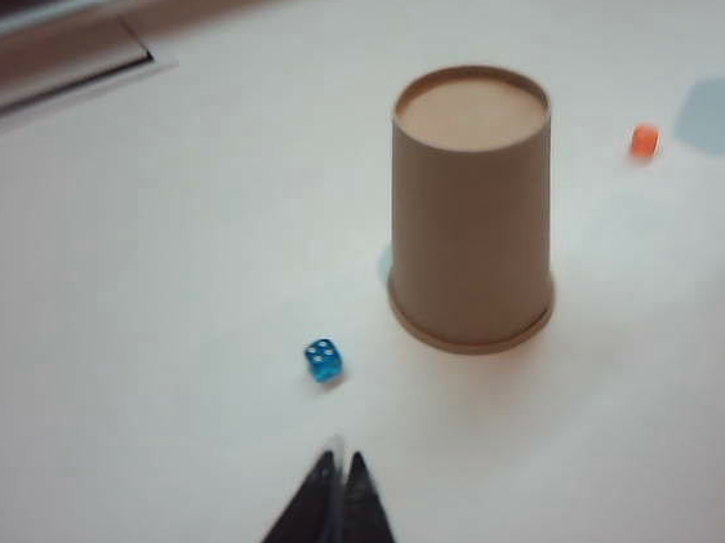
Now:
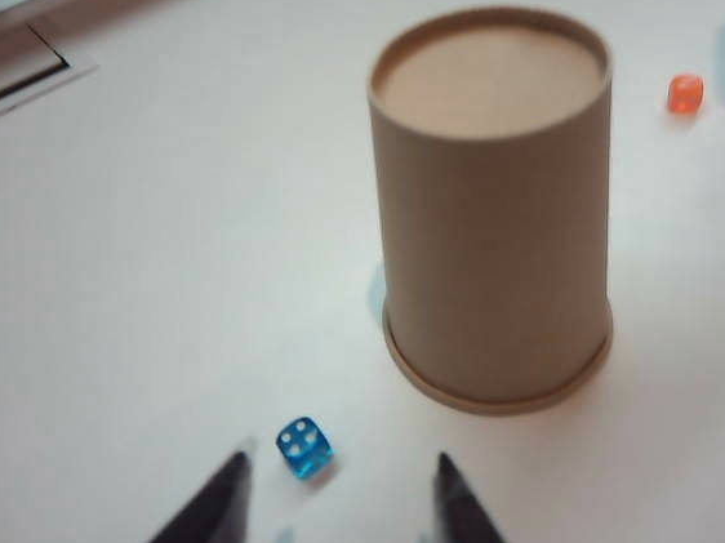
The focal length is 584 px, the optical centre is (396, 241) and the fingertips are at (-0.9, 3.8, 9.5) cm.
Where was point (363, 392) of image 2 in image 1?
[368, 329]
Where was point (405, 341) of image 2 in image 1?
[403, 296]
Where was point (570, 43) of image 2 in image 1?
[529, 95]
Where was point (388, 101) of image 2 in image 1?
[406, 121]
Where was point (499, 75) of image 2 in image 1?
[481, 111]
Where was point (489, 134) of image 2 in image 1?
[468, 148]
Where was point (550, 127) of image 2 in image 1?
[508, 146]
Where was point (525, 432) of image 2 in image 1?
[482, 367]
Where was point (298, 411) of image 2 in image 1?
[321, 335]
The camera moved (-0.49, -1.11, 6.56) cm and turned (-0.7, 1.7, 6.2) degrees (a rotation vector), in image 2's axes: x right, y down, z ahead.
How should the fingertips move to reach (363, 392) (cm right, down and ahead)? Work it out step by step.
In image 1: (368, 329)
Lens distortion: small
With the camera's turn undone = (368, 329) rotated by (0.7, -1.7, -6.2) degrees = (360, 325)
Parallax in y = 325 - 392 = -67 px
Pixels from centre = 325 - 241 = 84 px
Depth = (focal length * move down - pixels from centre * move ahead) / parallax = (584 * (-1.11) - 84 * 6.56) / (-67) = (-648.24 - 551.04) / (-67) = -1199.28 / (-67) = 17.9 cm
Right of the camera = (x - centre x) * depth / focal length = (363 - 396) * 17.9 / 584 = -1.0 cm
Down from the camera = (y - centre y) * depth / focal length = (392 - 241) * 17.9 / 584 = 4.6 cm
From the fingertips = (right, down, depth) - fingertips = (-1.0, 4.6, 17.9) - (-0.9, 3.8, 9.5) = (-0.1, 0.8, 8.4) cm
Between the fingers? no
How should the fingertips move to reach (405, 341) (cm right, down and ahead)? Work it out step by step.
In image 1: (403, 296)
Lens distortion: small
With the camera's turn undone = (403, 296) rotated by (0.7, -1.7, -6.2) degrees = (391, 289)
Parallax in y = 289 - 341 = -52 px
Pixels from centre = 289 - 241 = 48 px
Depth = (focal length * move down - pixels from centre * move ahead) / parallax = (584 * (-1.11) - 48 * 6.56) / (-52) = (-648.24 - 314.88) / (-52) = -963.12 / (-52) = 18.5 cm
Right of the camera = (x - centre x) * depth / focal length = (405 - 396) * 18.5 / 584 = 0.3 cm
Down from the camera = (y - centre y) * depth / focal length = (341 - 241) * 18.5 / 584 = 3.2 cm
From the fingertips = (right, down, depth) - fingertips = (0.3, 3.2, 18.5) - (-0.9, 3.8, 9.5) = (1.2, -0.6, 9.0) cm
Between the fingers? no
